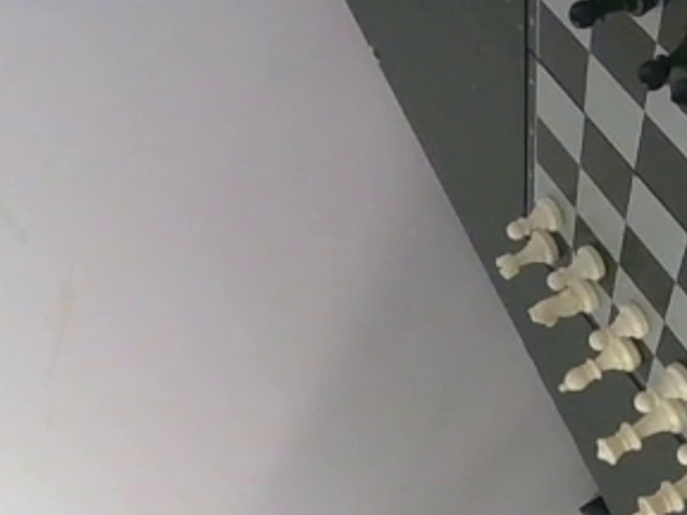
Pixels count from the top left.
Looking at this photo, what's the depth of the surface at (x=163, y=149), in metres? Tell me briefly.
The surface at (x=163, y=149) appears at a camera distance of 0.711 m.
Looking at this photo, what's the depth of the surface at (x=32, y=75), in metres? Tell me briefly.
The surface at (x=32, y=75) appears at a camera distance of 0.706 m.
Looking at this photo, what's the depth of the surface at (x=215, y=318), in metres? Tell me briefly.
The surface at (x=215, y=318) appears at a camera distance of 0.711 m.
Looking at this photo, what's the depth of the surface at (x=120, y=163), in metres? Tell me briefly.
The surface at (x=120, y=163) appears at a camera distance of 0.709 m.
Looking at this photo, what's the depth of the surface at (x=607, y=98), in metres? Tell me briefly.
The surface at (x=607, y=98) appears at a camera distance of 0.316 m.
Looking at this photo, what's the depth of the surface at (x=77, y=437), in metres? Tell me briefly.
The surface at (x=77, y=437) appears at a camera distance of 0.701 m.
